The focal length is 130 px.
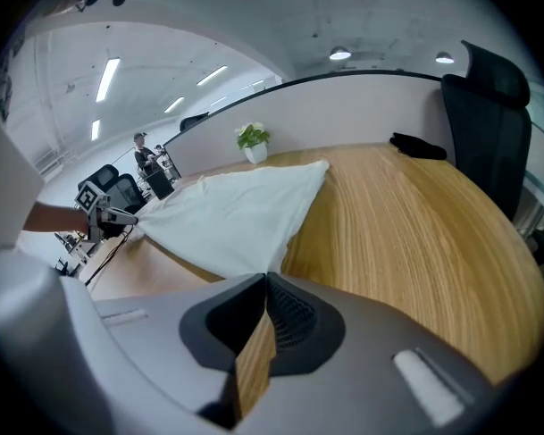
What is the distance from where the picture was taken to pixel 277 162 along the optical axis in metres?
0.43

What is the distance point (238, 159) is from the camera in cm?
58.9

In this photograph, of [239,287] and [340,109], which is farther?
[340,109]

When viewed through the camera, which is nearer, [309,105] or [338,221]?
[338,221]

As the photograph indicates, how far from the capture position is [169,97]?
3.15 meters

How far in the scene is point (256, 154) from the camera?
17.93 inches

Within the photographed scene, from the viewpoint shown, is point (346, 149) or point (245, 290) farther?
point (346, 149)

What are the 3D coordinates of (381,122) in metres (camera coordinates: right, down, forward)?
(0.378, -0.313, 0.323)

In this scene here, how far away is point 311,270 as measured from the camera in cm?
13.6

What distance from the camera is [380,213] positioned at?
15.9 cm

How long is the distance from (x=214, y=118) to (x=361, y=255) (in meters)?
0.68

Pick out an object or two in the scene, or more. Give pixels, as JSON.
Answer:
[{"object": "black chair", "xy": [482, 100]}]

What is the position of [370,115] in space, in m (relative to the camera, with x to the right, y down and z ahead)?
(0.332, -0.332, 0.322)

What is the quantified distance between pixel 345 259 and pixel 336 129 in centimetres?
46.2

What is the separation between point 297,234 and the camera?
0.18m

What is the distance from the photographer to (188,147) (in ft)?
2.00

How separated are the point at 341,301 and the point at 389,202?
0.610 ft

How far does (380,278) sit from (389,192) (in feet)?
0.51
